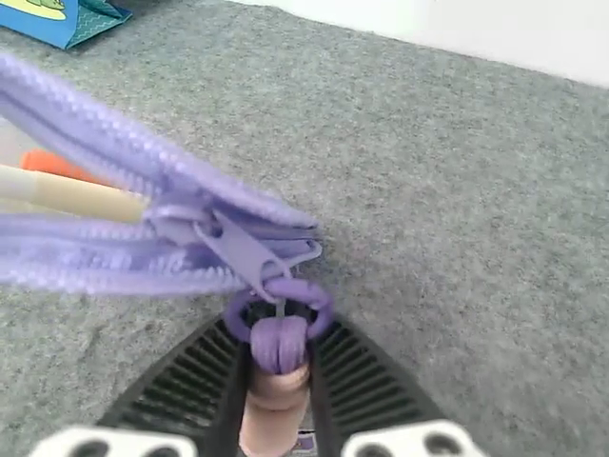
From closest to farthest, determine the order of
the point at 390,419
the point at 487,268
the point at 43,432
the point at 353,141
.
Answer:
the point at 390,419, the point at 43,432, the point at 487,268, the point at 353,141

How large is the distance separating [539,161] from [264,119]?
0.666 ft

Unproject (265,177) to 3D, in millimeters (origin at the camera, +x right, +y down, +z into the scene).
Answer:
(-34, -36, 299)

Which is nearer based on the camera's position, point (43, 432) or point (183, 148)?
point (43, 432)

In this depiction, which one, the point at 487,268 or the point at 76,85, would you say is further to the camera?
the point at 76,85

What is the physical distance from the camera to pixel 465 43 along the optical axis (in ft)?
1.236

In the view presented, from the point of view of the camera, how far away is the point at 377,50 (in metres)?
0.388

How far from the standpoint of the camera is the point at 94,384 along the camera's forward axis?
0.713 feet

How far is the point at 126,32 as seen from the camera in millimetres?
421

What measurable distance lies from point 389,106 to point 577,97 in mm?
148

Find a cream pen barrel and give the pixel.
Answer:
(68,196)

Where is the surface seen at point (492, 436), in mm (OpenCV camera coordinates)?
(82, 95, 198)

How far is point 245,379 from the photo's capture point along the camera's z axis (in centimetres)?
10.6

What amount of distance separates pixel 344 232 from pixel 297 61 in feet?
0.628

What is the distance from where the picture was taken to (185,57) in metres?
0.391

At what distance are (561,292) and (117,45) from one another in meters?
0.420

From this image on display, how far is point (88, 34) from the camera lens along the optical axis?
0.407 meters

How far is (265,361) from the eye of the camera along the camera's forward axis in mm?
106
